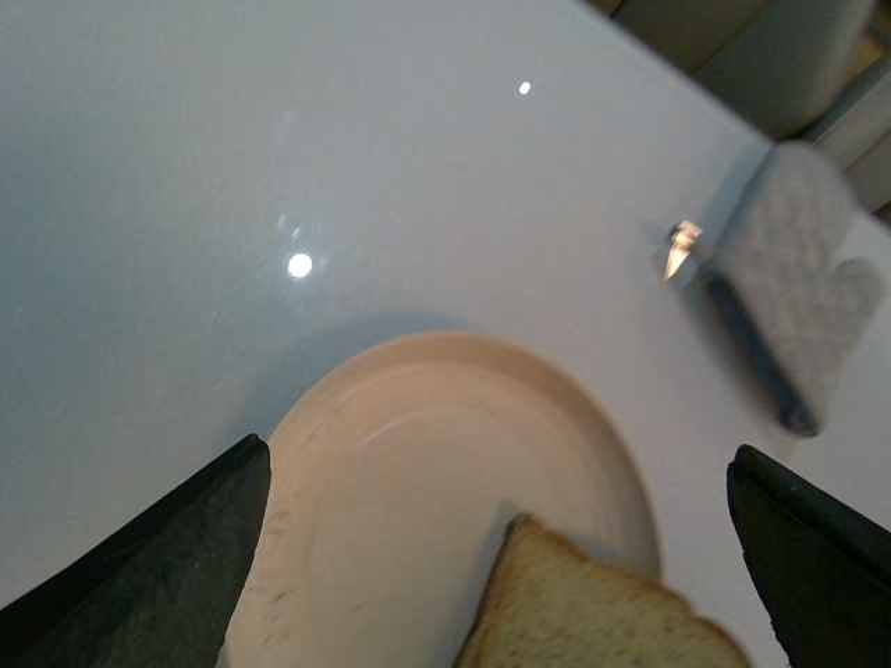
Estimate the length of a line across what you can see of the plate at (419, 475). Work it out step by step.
Real span: about 14.4 cm
Edge pixels: (349, 362), (463, 637)
Span in the image = sqrt((463 - 349)^2 + (637 - 362)^2) = 298 px
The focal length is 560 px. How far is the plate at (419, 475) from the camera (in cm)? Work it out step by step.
Distance from the camera = focal length * real span / span in the image = 560 * 14.4 / 298 = 27.1 cm
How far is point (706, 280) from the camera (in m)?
0.410
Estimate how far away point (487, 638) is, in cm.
24.6
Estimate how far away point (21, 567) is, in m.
0.222
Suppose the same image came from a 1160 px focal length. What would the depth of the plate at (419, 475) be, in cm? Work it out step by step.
Distance from the camera = focal length * real span / span in the image = 1160 * 14.4 / 298 = 56.1 cm
